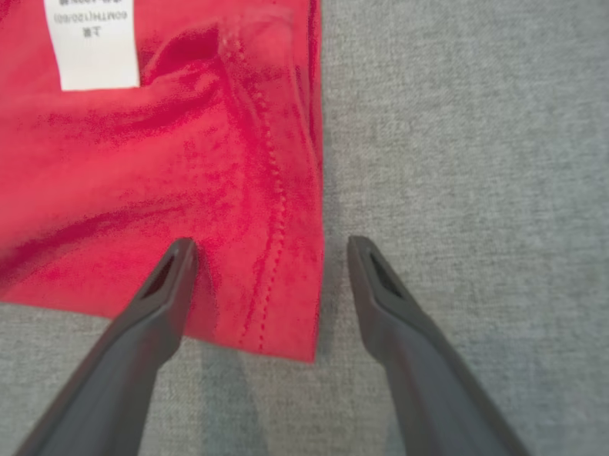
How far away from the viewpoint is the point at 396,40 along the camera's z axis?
0.406ft

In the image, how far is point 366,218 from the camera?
0.365ft

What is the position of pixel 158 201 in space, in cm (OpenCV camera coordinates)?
(-4.3, -0.8, 10.7)

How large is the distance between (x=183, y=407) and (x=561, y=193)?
118 mm

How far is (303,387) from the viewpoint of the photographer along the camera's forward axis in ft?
0.340

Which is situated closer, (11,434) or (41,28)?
(11,434)

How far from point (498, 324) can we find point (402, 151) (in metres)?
0.052

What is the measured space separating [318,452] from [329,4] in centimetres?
14.0

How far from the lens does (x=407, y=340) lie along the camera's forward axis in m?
0.075

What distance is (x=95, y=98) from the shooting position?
108 mm

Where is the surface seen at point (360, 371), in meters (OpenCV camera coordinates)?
(0.014, 0.037, 0.102)

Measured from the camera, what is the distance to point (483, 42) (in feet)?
0.391

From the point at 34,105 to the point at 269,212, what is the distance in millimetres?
83

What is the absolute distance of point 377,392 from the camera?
0.101 metres

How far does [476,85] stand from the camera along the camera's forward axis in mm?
116

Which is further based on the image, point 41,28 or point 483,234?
point 41,28

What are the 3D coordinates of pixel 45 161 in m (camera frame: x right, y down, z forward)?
(-0.083, -0.021, 0.111)

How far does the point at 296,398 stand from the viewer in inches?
4.06

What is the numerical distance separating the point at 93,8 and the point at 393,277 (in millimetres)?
107

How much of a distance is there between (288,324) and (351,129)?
0.061m
